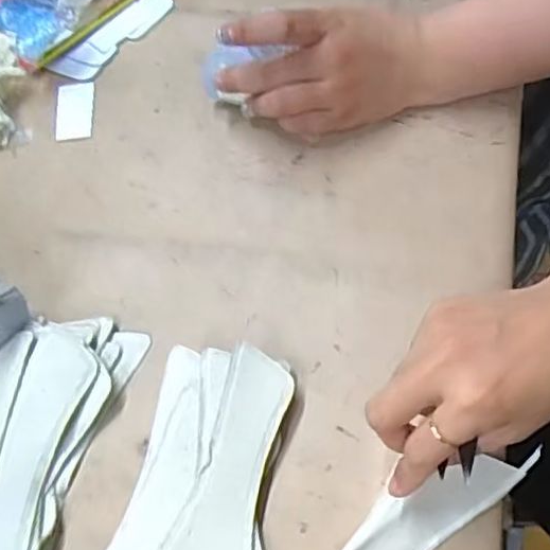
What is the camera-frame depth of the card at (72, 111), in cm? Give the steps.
Edges: (75, 83), (73, 140)
Physical size across the line of sight: about 4.4 cm
Size in pixels = sqrt((75 - 73)^2 + (140 - 83)^2) = 57 px
Focal length: about 670 px
Depth = focal length * physical size / size in pixels = 670 * 4.4 / 57 = 51.7 cm
